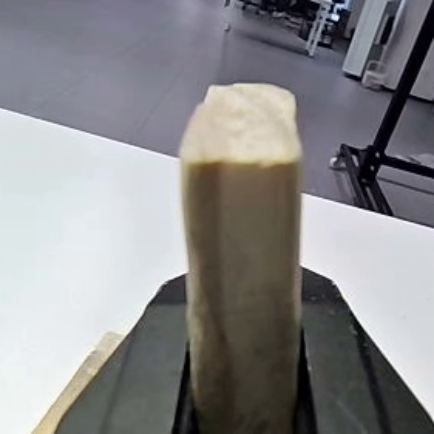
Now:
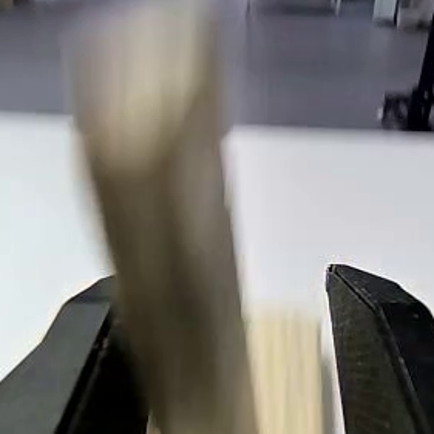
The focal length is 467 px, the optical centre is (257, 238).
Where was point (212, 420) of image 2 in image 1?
moved
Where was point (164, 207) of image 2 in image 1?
moved
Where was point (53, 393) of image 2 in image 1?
on the gripper
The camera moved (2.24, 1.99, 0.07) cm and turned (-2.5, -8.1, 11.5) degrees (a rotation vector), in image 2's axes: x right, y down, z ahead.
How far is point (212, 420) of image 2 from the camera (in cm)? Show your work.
Match in image 1: it moved, so can't triangulate
Estimated depth ≈ 6.7 cm
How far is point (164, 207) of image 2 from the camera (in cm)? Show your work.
Match in image 1: it moved, so can't triangulate
Estimated depth ≈ 5.8 cm
